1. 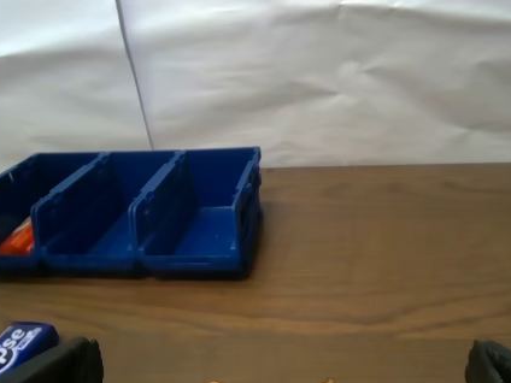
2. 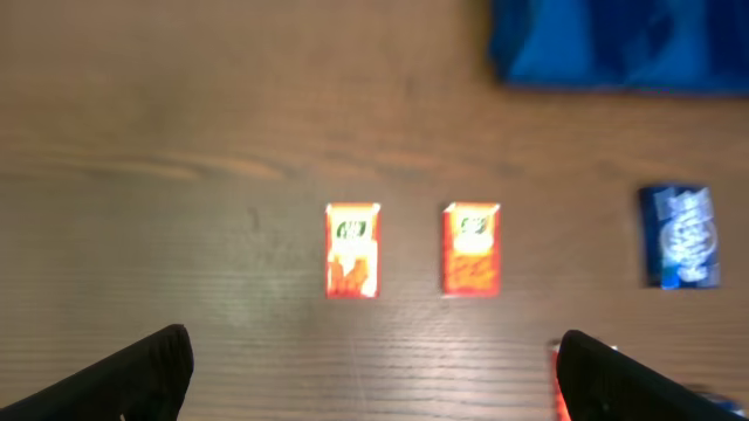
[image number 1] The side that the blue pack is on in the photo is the left.
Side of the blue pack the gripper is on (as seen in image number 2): left
